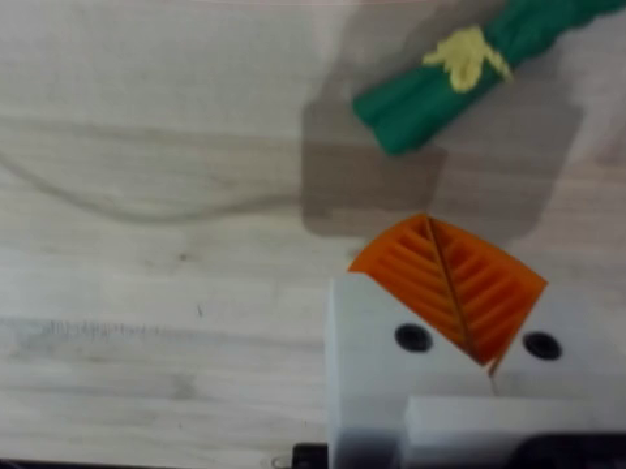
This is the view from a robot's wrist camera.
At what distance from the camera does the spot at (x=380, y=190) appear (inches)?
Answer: Measured from the camera, the spot at (x=380, y=190) is 8.3 inches away.
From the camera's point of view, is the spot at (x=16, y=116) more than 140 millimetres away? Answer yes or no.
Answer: Yes
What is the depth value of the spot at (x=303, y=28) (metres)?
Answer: Relative to the camera, the spot at (x=303, y=28) sits at a depth of 0.165 metres.
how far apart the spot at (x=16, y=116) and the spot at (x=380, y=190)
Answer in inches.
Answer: In the real scene, the spot at (x=16, y=116) and the spot at (x=380, y=190) are separated by 6.0 inches, point to point.
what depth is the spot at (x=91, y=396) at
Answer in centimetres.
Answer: The spot at (x=91, y=396) sits 33.5 centimetres from the camera.
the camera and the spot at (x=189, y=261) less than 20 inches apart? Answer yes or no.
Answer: Yes
